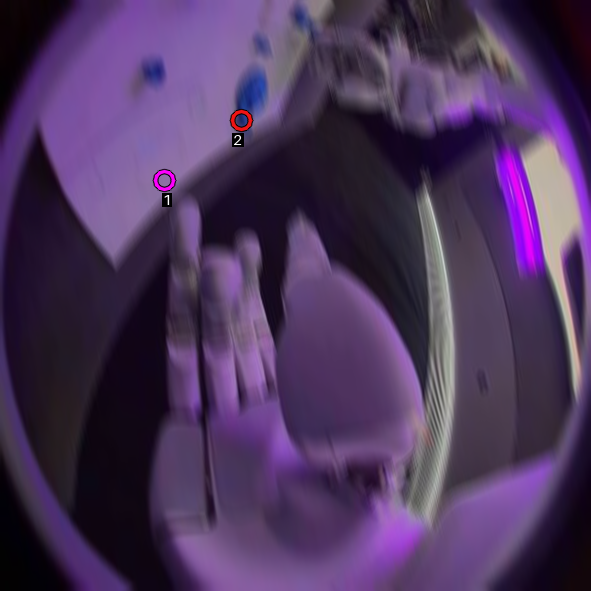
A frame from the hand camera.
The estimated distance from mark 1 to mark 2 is 5.3 inches.
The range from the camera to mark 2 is 7.4 inches.
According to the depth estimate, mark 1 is 5.5 inches from the camera.
